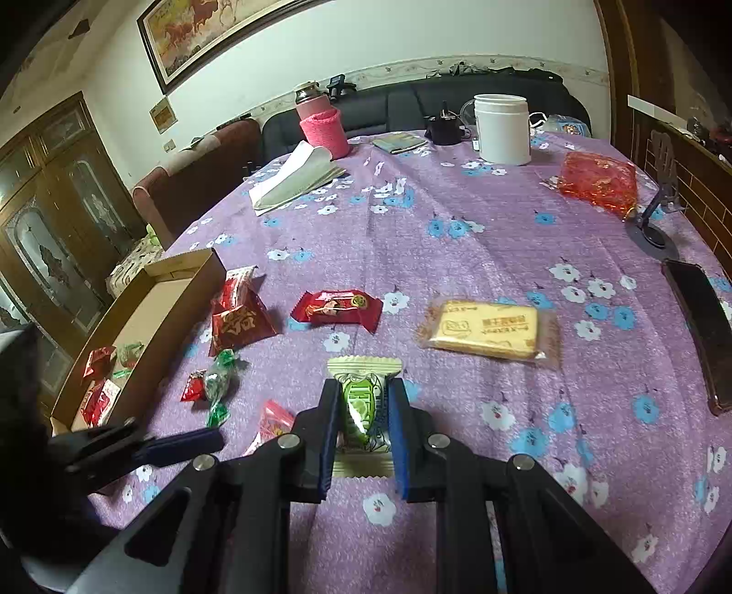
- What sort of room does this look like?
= It looks like a living room in a home, with sofas, wooden doors and a framed picture on the wall.
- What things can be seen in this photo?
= There are wrapped snacks and candies, an open cardboard box, a white mug, a pink flask, a phone, some papers and a black gripper.
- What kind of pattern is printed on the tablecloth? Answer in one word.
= Floral
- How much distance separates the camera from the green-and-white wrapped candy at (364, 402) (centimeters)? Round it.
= 11
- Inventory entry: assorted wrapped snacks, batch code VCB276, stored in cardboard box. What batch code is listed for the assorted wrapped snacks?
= Batch code VCB276
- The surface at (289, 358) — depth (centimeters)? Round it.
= 20
